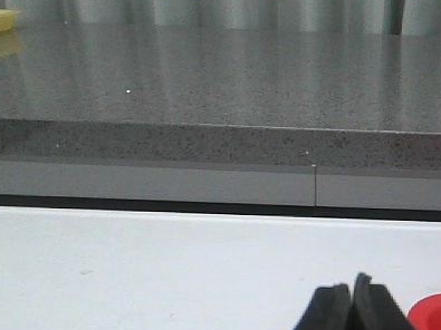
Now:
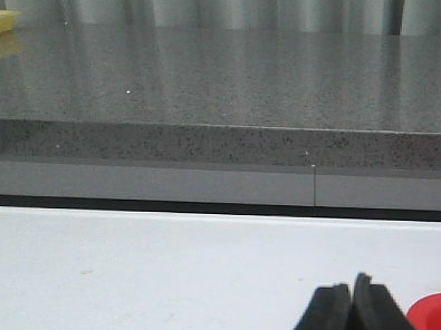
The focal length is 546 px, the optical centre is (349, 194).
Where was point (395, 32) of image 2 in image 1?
[396, 32]
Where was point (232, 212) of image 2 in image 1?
[233, 212]
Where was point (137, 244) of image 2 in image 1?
[137, 244]
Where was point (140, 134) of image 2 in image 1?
[140, 133]
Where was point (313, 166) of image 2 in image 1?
[313, 166]
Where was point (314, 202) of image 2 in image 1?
[314, 202]
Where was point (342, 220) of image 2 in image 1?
[342, 220]
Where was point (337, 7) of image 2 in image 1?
[338, 6]
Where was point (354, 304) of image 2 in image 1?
on the gripper
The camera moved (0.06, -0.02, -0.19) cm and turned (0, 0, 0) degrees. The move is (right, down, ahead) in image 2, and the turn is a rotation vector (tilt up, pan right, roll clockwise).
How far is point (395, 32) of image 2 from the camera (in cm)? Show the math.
Same point in image 1: (396, 32)
Lens distortion: small
Without the rotation = (396, 32) rotated by (0, 0, 0) degrees = (396, 32)
Shift in x = 396 - 395 = 1 px, too small to triangulate
Depth: about 111.4 cm
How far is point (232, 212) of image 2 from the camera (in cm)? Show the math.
Same point in image 1: (233, 212)
Lens distortion: small
Without the rotation = (233, 212) rotated by (0, 0, 0) degrees = (233, 212)
Shift in x = 233 - 232 = 1 px, too small to triangulate
Depth: about 57.8 cm
